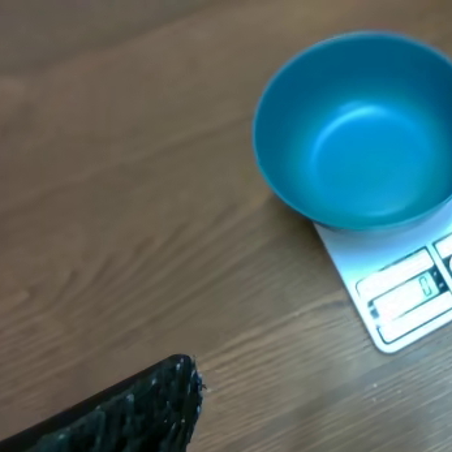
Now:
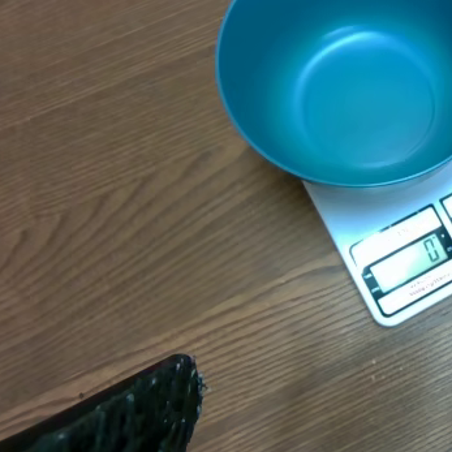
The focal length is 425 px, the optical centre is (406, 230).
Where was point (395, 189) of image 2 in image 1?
[394, 234]
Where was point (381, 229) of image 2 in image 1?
[382, 268]
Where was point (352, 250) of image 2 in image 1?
[357, 286]
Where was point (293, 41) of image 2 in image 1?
[312, 114]
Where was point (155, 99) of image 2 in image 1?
[191, 160]
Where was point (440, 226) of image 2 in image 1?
[433, 265]
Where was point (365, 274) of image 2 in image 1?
[368, 306]
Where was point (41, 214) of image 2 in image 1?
[88, 256]
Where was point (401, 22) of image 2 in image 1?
[400, 99]
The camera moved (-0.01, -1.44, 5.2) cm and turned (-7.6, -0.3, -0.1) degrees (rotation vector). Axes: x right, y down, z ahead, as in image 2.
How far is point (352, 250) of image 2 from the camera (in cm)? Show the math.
In image 1: (357, 286)
Lens distortion: small
With the camera's turn undone = (357, 286) rotated by (7.6, 0.3, 0.1) degrees = (360, 229)
Shift in y = 229 - 250 = -21 px
Pixels from centre = 229 - 230 = -1 px
Depth = (focal length * move down - pixels from centre * move ahead) / shift = (425 * (-1.44) - (-1) * 5.2) / (-21) = (-612 - (-5.2)) / (-21) = -606.8 / (-21) = 28.9 cm
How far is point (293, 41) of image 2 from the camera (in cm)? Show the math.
In image 1: (312, 114)
Lens distortion: small
With the camera's turn undone = (312, 114) rotated by (7.6, 0.3, 0.1) degrees = (310, 51)
Shift in x = 310 - 293 = 17 px
Pixels from centre = 310 - 406 = -96 px
Depth = (focal length * move right - pixels from centre * move ahead) / shift = (425 * (-0.01) - (-96) * 5.2) / 17 = (-4.25 - (-499.2)) / 17 = 494.95 / 17 = 29.1 cm
